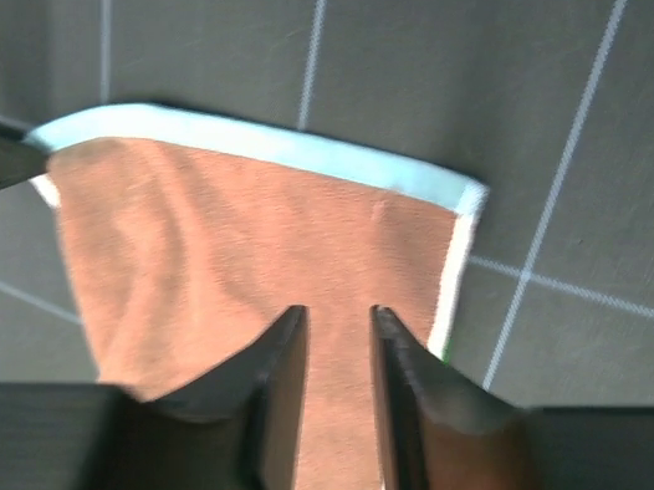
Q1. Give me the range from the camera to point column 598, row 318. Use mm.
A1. 179 millimeters.

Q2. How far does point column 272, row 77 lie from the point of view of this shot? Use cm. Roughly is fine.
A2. 21 centimeters.

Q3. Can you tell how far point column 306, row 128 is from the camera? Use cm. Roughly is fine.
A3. 21 centimeters.

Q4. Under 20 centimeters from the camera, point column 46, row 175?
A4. No.

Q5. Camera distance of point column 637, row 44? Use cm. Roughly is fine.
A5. 15 centimeters.

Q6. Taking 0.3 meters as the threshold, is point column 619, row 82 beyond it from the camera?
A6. No.

